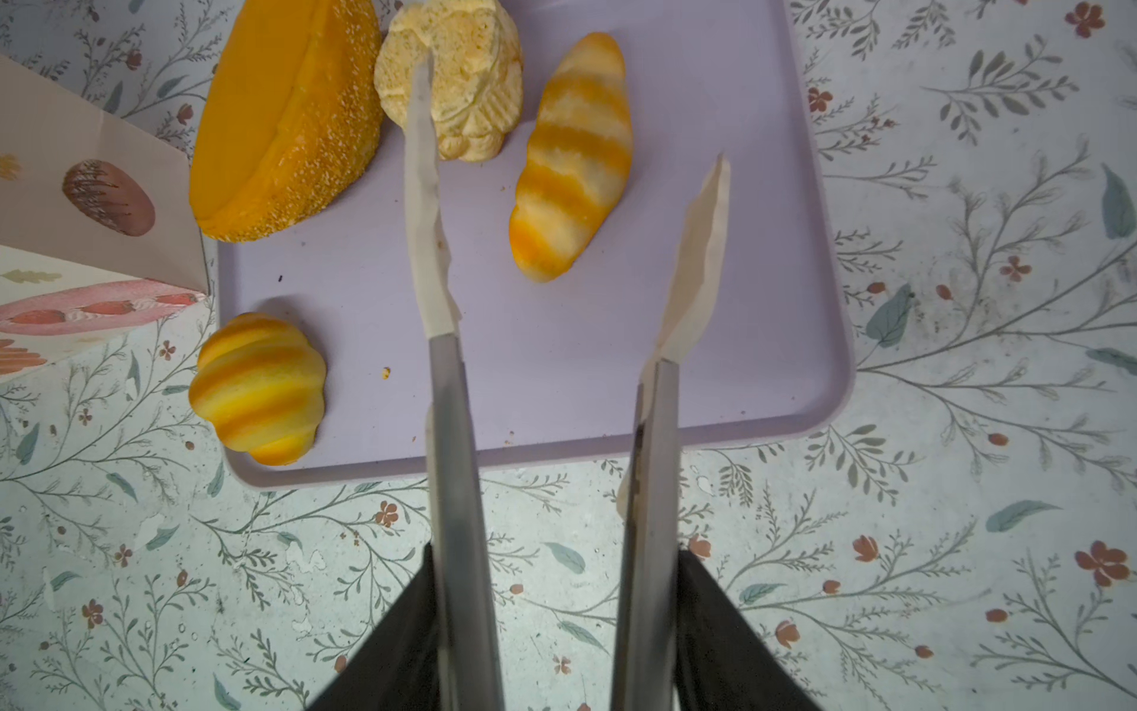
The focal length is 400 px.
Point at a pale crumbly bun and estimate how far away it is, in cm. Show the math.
Pixel: (468, 31)
Endpoints: (374, 80), (522, 80)
Apparent span = 522 - 374 = 148 px
Actual span ≈ 8.1 cm
Distance = focal length × actual span / apparent span = 400 × 8.1 / 148 = 21.9 cm
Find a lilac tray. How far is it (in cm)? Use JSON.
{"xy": [558, 342], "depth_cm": 23.5}
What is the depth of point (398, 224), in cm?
26.0
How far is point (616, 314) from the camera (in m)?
0.23
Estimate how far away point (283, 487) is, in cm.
24.9
